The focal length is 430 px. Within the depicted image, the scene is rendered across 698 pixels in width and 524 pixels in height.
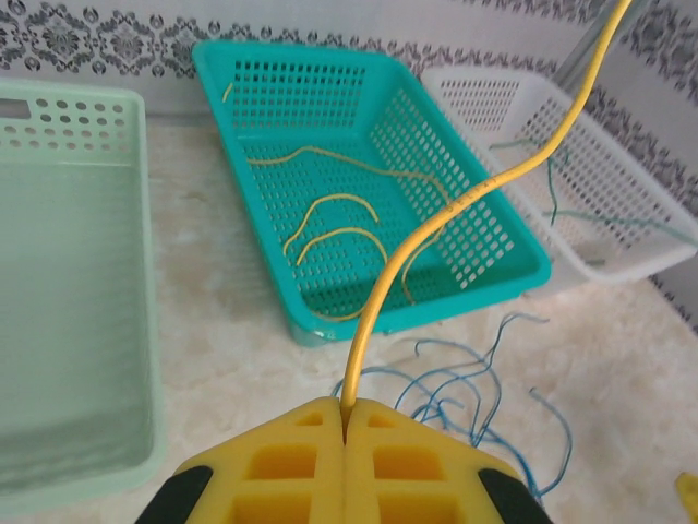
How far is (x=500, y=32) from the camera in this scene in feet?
2.059

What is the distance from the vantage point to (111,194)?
415 mm

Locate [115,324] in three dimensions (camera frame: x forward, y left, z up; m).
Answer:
(0.346, 0.184, -0.048)

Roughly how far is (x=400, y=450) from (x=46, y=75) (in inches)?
21.38

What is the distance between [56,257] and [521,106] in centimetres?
66.4

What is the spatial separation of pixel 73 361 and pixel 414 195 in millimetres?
387

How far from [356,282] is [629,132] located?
561mm

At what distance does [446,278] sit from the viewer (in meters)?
0.481

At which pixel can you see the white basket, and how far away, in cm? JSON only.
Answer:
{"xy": [611, 218], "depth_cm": 60.3}

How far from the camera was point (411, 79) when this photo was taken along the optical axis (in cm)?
52.2

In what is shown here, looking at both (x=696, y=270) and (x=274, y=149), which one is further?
(x=696, y=270)

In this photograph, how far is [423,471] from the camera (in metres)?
0.072

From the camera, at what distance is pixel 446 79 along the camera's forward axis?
579 mm

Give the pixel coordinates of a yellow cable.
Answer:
[374,306]

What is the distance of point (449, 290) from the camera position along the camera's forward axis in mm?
476

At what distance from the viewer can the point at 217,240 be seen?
1.402 ft

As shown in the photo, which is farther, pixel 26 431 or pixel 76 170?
pixel 76 170

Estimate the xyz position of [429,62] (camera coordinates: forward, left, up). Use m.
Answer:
(0.627, -0.128, 0.297)

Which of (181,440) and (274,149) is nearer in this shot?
(181,440)
